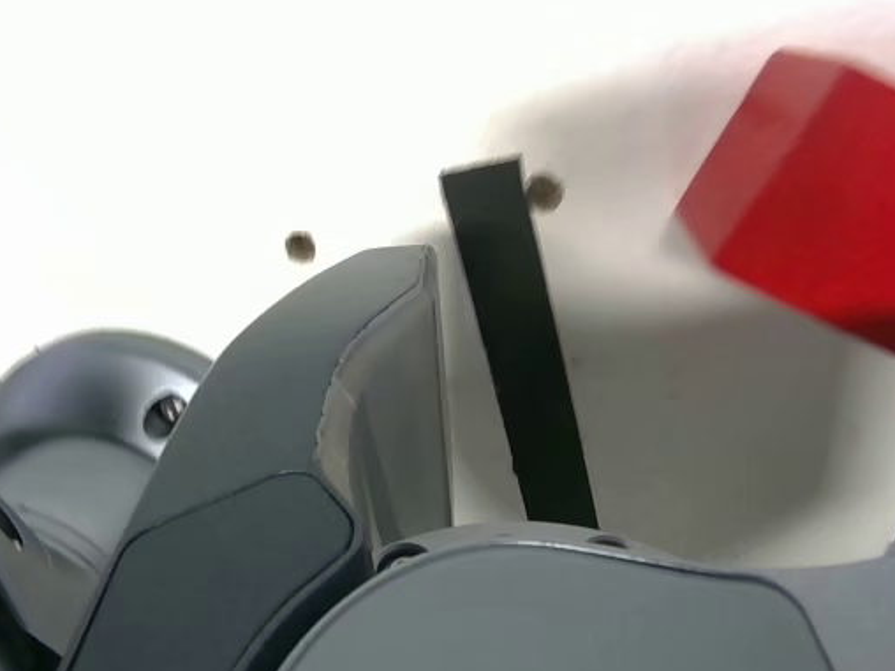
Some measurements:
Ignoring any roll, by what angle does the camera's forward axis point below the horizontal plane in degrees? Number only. 63
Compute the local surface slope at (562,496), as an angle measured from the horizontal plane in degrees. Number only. 0
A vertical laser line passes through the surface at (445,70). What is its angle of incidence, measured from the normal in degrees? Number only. 0
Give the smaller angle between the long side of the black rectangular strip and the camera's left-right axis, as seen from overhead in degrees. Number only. 76
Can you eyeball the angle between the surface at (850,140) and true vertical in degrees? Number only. 82
